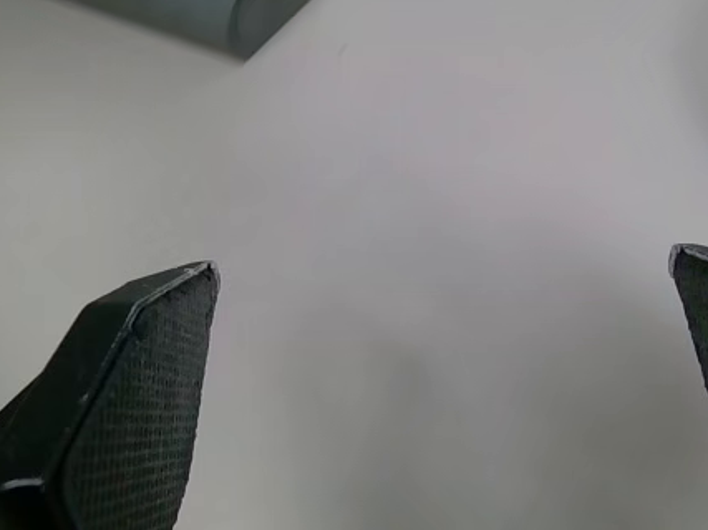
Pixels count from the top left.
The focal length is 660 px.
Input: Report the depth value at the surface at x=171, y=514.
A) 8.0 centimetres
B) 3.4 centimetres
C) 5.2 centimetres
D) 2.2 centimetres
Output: A
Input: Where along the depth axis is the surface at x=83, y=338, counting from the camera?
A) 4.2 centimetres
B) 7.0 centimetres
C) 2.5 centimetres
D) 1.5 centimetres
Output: B
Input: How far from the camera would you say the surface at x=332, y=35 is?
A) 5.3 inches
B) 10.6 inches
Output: B
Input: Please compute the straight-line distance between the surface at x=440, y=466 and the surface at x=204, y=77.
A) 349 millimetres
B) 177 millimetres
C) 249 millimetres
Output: B
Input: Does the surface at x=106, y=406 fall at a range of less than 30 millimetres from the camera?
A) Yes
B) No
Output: B
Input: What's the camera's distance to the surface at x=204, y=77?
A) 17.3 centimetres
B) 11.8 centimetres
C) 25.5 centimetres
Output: C
